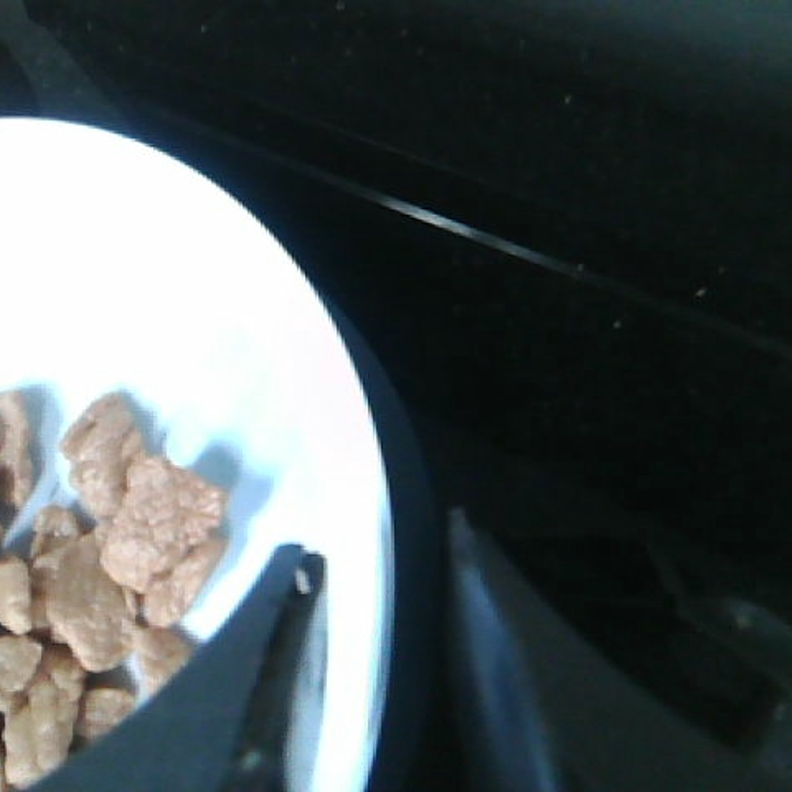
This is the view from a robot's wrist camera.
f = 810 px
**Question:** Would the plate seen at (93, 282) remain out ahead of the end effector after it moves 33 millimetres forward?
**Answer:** yes

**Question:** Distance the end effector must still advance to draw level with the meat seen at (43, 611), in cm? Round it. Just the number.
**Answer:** 3

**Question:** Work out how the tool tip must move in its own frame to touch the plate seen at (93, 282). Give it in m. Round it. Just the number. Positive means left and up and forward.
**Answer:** 0.06, 0.03, 0.08

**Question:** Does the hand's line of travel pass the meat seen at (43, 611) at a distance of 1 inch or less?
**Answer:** no

